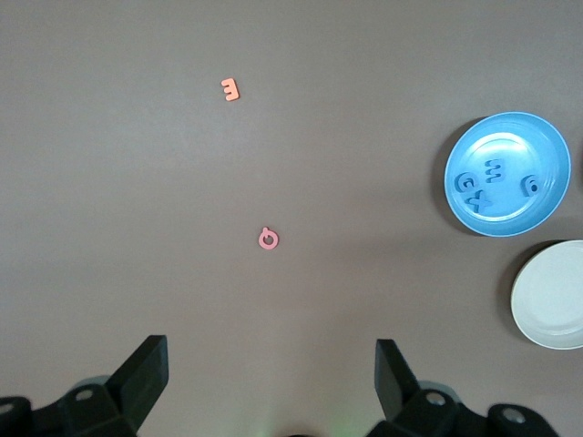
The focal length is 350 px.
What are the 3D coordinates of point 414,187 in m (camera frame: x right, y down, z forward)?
(0.201, -0.059, 0.592)

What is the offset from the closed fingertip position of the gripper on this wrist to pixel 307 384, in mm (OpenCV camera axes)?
(35, 246, 504)

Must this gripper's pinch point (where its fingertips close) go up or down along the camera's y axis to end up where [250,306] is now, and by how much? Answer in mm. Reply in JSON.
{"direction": "down", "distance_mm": 90}

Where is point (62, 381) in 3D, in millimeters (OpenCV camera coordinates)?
(-450, 310, 679)

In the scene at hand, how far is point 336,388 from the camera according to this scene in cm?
66.9

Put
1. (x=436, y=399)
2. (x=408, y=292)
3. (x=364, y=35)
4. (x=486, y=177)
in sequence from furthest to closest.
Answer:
(x=408, y=292) → (x=486, y=177) → (x=364, y=35) → (x=436, y=399)

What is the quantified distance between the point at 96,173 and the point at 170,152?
5.35 inches

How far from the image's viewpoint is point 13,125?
58.4cm

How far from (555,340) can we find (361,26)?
634 millimetres

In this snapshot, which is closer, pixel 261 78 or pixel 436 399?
pixel 436 399

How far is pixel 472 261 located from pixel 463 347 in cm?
16.5

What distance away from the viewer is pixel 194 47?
0.554 metres

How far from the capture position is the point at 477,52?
547 millimetres

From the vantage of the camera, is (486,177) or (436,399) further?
(486,177)

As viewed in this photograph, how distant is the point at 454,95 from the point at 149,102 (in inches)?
19.33

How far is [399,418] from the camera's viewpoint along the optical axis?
0.329 ft

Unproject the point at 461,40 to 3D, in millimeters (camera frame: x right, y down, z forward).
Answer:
(260, -283, 544)

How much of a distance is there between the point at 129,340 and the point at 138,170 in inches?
12.51

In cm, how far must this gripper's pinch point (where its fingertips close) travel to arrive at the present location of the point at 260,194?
45.1

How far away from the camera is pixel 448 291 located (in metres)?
0.627

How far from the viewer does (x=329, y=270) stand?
623 mm

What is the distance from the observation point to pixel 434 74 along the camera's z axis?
555 mm

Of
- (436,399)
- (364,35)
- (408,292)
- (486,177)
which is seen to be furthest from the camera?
(408,292)

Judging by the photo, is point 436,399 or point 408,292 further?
point 408,292

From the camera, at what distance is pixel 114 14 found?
0.546m

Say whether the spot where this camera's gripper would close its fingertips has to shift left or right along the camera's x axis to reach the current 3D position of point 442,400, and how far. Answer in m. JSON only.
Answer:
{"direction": "right", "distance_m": 0.054}

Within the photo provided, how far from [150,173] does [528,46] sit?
63.8cm
